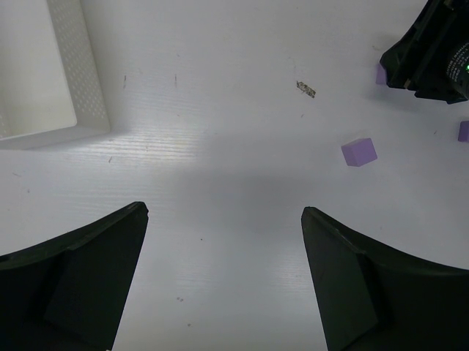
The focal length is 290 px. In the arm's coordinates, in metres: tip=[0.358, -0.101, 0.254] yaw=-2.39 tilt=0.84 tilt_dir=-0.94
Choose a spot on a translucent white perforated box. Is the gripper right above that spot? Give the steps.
Translucent white perforated box: at (51, 94)
Where the gripper would land: (207, 182)
Error right in the picture ~ -0.195 m
Error up in the picture ~ 0.111 m
Picture right, in the arm's axes = (cos(yaw), sin(yaw)) = (cos(-2.39), sin(-2.39)) = (-0.731, -0.683)
Picture up, in the arm's axes = (-sin(yaw), cos(yaw)) = (0.683, -0.731)
Move = error right * picture right + error up * picture up = -0.195 * (-0.731, -0.683) + 0.111 * (0.683, -0.731) = (0.218, 0.052) m
Goal = tip + move = (0.358, -0.101) + (0.218, 0.052) = (0.576, -0.049) m
Length of the move = sqrt(0.218**2 + 0.052**2) = 0.224 m
Lined up (within 0.02 m)? 0.224 >= 0.02, so no
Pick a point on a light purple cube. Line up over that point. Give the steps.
Light purple cube: at (359, 151)
Where the gripper would land: (207, 182)
Error right in the picture ~ 0.196 m
Error up in the picture ~ 0.041 m
Picture right, in the arm's axes = (cos(yaw), sin(yaw)) = (cos(-2.39), sin(-2.39)) = (-0.731, -0.683)
Picture up, in the arm's axes = (-sin(yaw), cos(yaw)) = (0.683, -0.731)
Move = error right * picture right + error up * picture up = 0.196 * (-0.731, -0.683) + 0.041 * (0.683, -0.731) = (-0.115, -0.164) m
Goal = tip + move = (0.358, -0.101) + (-0.115, -0.164) = (0.243, -0.265) m
Length of the move = sqrt((-0.115)**2 + (-0.164)**2) = 0.200 m
Lined up before moving (within 0.02 m)? 0.200 >= 0.02, so no
